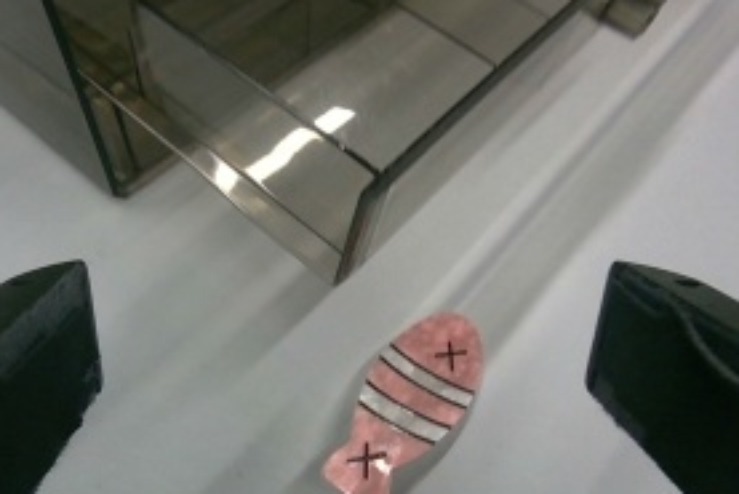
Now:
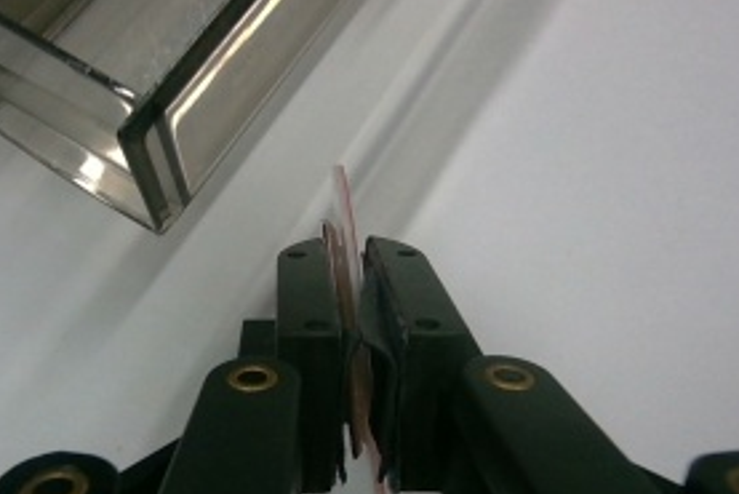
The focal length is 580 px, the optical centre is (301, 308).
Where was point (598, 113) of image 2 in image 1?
[695, 259]
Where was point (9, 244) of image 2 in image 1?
[166, 279]
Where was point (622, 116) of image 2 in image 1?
[717, 265]
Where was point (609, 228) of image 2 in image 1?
hidden
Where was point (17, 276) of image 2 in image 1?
[169, 307]
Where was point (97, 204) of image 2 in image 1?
[247, 259]
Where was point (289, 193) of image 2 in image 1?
[417, 280]
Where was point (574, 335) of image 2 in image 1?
hidden
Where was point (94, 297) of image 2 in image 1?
[235, 337]
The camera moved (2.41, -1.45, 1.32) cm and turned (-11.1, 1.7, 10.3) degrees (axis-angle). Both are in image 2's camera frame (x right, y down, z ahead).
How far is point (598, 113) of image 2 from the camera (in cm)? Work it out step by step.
In image 1: (695, 259)
Lens distortion: small
Without the rotation = (695, 259) rotated by (11.1, -1.7, -10.3) degrees = (663, 74)
Shift in x = 663 - 598 = 65 px
Pixels from centre = 663 - 301 = 362 px
Depth = (focal length · move right - pixels from centre · move ahead) / shift = (580 · 2.41 - 362 · 1.32) / 65 = (1397.8 - 477.84) / 65 = 919.96 / 65 = 14.2 cm
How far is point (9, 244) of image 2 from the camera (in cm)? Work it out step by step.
In image 1: (166, 279)
Lens distortion: small
Without the rotation = (166, 279) rotated by (11.1, -1.7, -10.3) degrees = (131, 191)
Shift in x = 131 - 9 = 122 px
Pixels from centre = 131 - 301 = -170 px
Depth = (focal length · move right - pixels from centre · move ahead) / shift = (580 · 2.41 - (-170) · 1.32) / 122 = (1397.8 - (-224.4)) / 122 = 1622.2 / 122 = 13.3 cm
